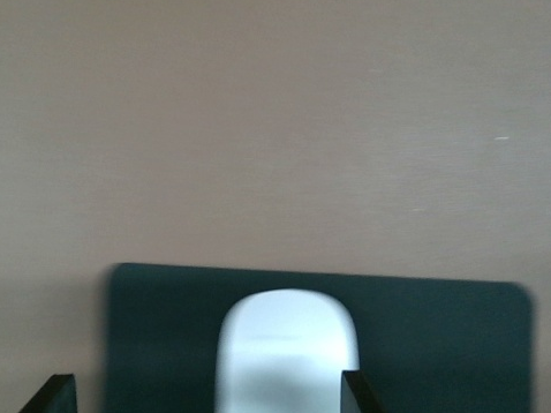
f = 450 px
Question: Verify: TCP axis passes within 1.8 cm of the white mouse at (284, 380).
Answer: no

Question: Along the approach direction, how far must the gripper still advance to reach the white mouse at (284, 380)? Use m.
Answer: Approximately 0.035 m.

